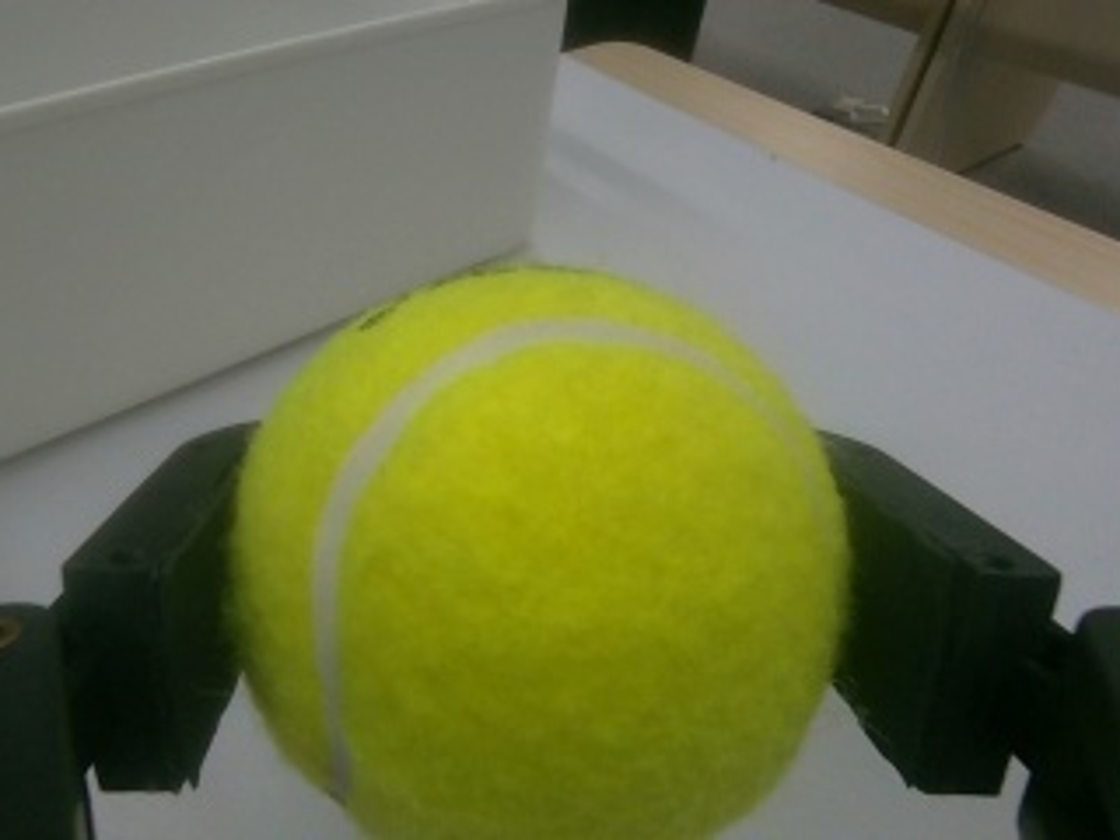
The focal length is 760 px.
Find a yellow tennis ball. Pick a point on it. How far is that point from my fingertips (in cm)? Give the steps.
Where the fingertips would meet: pixel (513, 478), depth ≈ 11.2 cm
Yellow tennis ball: pixel (540, 533), depth ≈ 6.3 cm
Ahead = object depth − fingertip depth = 6.3 − 11.2 = -4.9 cm
Right of the fingertips ≈ -0.2 cm
Down from the fingertips ≈ 0.1 cm
Distance = √(ahead² + right² + down²) = √((-4.9)² + (-0.2)² + 0.1²) = 4.9 cm
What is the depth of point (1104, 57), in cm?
121.6
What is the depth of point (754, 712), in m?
0.07
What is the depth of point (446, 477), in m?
0.06
